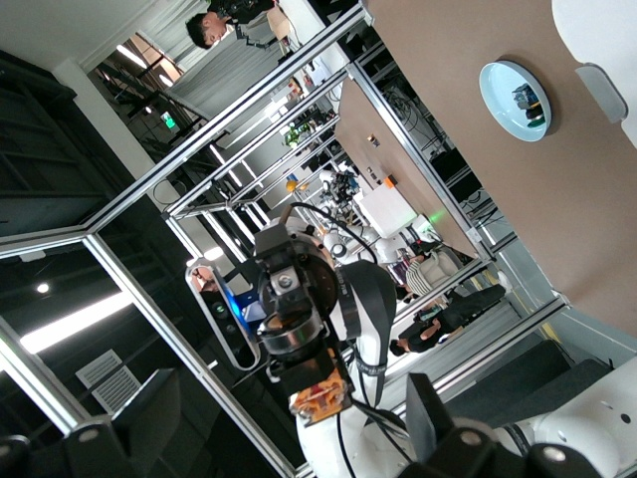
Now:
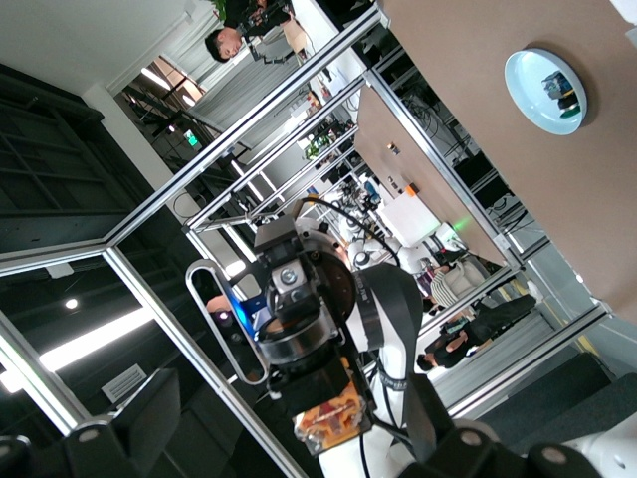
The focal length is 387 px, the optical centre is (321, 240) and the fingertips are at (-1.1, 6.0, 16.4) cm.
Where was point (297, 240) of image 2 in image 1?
[291, 249]
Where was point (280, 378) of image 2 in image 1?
[278, 366]
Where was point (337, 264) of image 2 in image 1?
[322, 265]
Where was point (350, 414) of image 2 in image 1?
[335, 394]
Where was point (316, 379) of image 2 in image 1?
[308, 366]
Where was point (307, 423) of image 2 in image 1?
[299, 401]
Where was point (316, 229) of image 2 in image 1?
[302, 231]
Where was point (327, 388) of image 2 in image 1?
[317, 374]
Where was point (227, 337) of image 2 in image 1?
[222, 328]
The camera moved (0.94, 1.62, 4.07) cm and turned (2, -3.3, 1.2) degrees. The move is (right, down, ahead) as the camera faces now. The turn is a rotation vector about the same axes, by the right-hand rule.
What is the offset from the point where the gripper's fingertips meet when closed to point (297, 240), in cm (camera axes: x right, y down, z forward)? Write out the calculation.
Same point in image 1: (291, 249)
Lens distortion: small
Corrected for the turn = (291, 249) rotated by (-2, 3.3, -1.2) degrees = (314, 263)
Disparity in y = 263 − 240 = 23 px
Pixels from centre = 263 − 240 = 23 px
Depth = (focal length × move down − pixels from centre × move ahead) / disparity = (387 × 1.62 − 23 × 4.07) / 23 = (626.94 − 93.61) / 23 = 533.33 / 23 = 23.2 cm
Right of the camera = (x − centre x) × depth / focal length = (297 − 321) × 23.2 / 387 = -1.4 cm
Down from the camera = (y − centre y) × depth / focal length = (240 − 240) × 23.2 / 387 = 0.0 cm
From the fingertips = (right, down, depth) − fingertips = (-1.4, 0.0, 23.2) − (-1.1, 6.0, 16.4) = (-0.3, -6.0, 6.8) cm
If I closed now, would that point be between the fingertips? no
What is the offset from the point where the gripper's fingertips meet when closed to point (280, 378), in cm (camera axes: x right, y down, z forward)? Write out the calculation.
Same point in image 1: (278, 366)
Lens distortion: small
Corrected for the turn = (278, 366) rotated by (-2, 3.3, -1.2) degrees = (303, 381)
Disparity in x = 303 − 280 = 23 px
Pixels from centre = 303 − 321 = -18 px
Depth = (focal length × move right − pixels from centre × move ahead) / disparity = (387 × 0.94 − (-18) × 4.07) / 23 = (363.78 − (-73.26)) / 23 = 437.04 / 23 = 19.0 cm
Right of the camera = (x − centre x) × depth / focal length = (280 − 321) × 19.0 / 387 = -2.0 cm
Down from the camera = (y − centre y) × depth / focal length = (378 − 240) × 19.0 / 387 = 6.8 cm
From the fingertips = (right, down, depth) − fingertips = (-2.0, 6.8, 19.0) − (-1.1, 6.0, 16.4) = (-0.9, 0.8, 2.6) cm
If I closed now, would that point be between the fingertips? no
